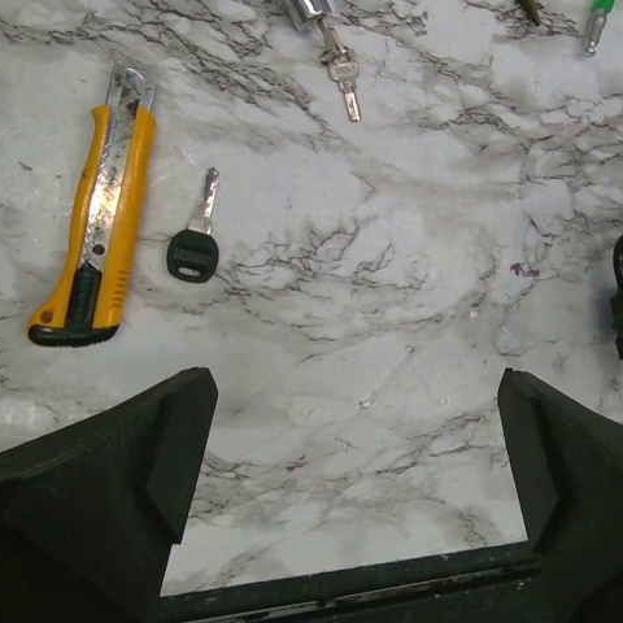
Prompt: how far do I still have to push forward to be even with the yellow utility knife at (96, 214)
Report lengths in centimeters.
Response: 11.8

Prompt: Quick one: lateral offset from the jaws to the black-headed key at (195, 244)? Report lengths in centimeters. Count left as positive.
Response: +9.4

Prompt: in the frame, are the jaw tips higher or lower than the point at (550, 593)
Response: higher

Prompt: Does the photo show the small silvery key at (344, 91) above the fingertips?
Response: yes

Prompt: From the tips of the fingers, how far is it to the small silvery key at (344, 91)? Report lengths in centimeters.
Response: 21.5

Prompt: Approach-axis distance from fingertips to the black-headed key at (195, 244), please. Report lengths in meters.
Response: 0.127

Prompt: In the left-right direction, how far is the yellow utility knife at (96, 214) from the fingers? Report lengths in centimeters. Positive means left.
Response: +13.3

